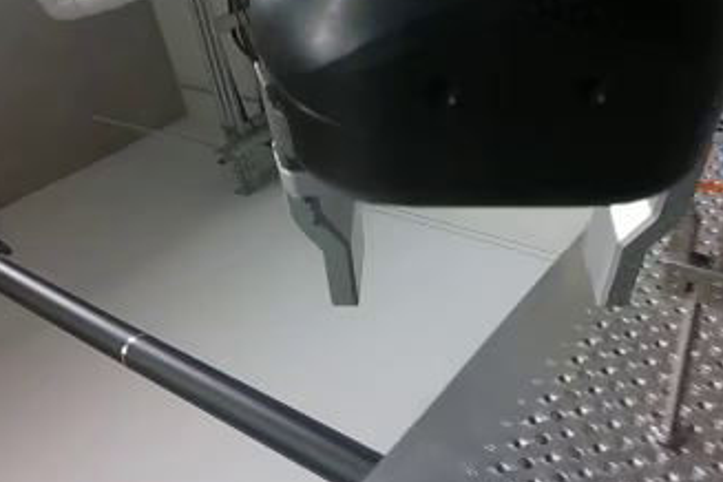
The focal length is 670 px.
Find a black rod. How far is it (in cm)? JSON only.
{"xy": [337, 458], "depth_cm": 42.9}
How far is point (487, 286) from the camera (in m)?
1.681
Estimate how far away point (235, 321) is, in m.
1.659
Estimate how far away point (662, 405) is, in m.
0.405
